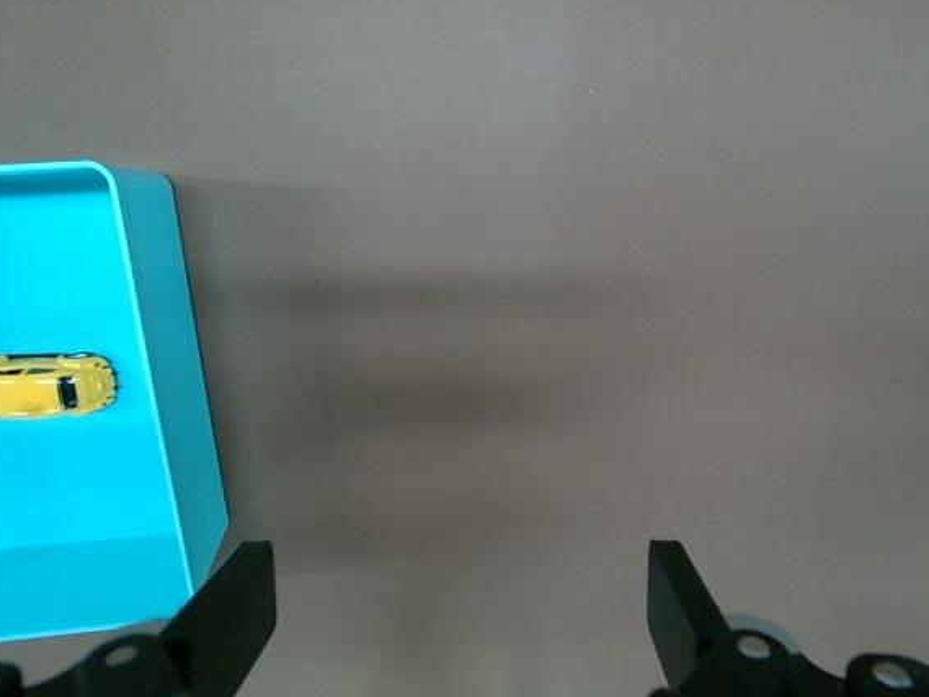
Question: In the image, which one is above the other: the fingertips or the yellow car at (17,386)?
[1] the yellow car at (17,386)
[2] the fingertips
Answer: 1

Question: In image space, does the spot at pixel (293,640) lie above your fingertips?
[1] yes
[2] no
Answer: 2

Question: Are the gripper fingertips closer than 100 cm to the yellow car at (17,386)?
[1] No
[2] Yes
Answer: 2

